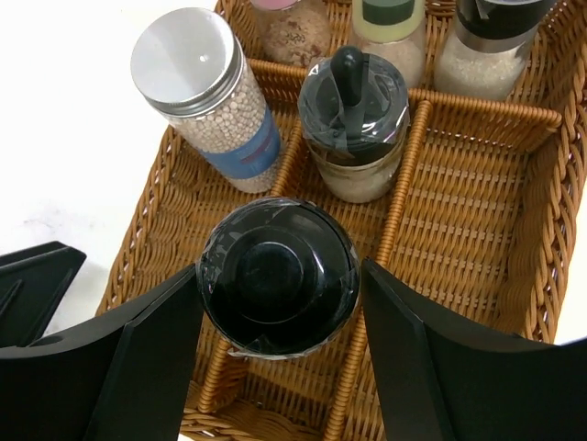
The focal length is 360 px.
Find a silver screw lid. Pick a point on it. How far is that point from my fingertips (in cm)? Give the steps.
Where the fingertips would meet: pixel (282, 270), depth ~ 14.9 cm
Silver screw lid: pixel (186, 62), depth ~ 18.1 cm
Ahead = object depth - fingertip depth = 18.1 - 14.9 = 3.2 cm
Right of the fingertips ~ -5.0 cm
Down from the fingertips ~ -10.1 cm
Straight-line distance = sqrt(ahead**2 + right**2 + down**2) = sqrt(3.2**2 + (-5.0)**2 + (-10.1)**2) = 11.7 cm
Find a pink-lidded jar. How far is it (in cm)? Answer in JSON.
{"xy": [294, 27], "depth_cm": 28.3}
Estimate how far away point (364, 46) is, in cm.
25.1
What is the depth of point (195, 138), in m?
0.214
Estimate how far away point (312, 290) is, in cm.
11.6
